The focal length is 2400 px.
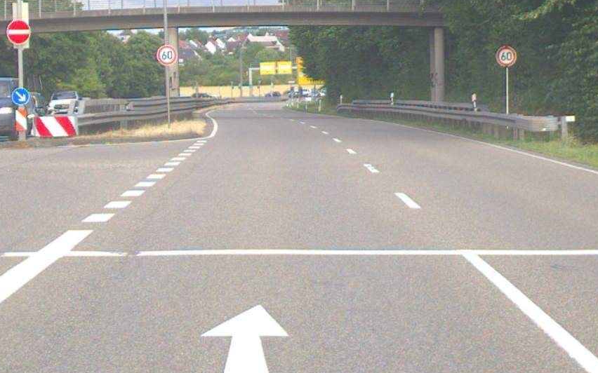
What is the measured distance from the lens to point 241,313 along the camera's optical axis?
15450 mm

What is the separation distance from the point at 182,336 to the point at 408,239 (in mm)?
9070

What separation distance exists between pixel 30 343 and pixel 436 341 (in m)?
2.33

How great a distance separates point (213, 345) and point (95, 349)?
69 cm

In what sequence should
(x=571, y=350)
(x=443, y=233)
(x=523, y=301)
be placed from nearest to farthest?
(x=571, y=350) < (x=523, y=301) < (x=443, y=233)

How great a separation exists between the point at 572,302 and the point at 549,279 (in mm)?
1867

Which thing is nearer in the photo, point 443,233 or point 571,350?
point 571,350

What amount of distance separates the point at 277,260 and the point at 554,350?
675 centimetres

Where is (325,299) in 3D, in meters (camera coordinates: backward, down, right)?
(-16.59, 0.77, 0.18)

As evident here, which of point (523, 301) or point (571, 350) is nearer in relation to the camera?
point (571, 350)

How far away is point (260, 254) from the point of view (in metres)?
20.4

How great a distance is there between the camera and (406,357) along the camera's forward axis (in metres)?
13.1

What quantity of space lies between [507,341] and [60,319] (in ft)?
9.80

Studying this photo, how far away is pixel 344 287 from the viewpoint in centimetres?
1739

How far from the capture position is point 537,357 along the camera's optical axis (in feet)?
42.7

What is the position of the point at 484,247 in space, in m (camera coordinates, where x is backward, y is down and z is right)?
(-21.75, 0.55, 1.68)

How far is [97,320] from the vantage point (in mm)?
15219

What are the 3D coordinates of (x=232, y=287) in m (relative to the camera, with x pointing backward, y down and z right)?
(-17.43, 0.72, -0.48)

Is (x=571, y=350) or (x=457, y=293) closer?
(x=571, y=350)

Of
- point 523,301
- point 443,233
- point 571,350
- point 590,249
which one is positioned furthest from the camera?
point 443,233

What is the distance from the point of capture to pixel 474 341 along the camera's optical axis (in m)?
13.9

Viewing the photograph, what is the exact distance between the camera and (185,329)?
1457 centimetres

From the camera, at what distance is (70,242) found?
874 inches
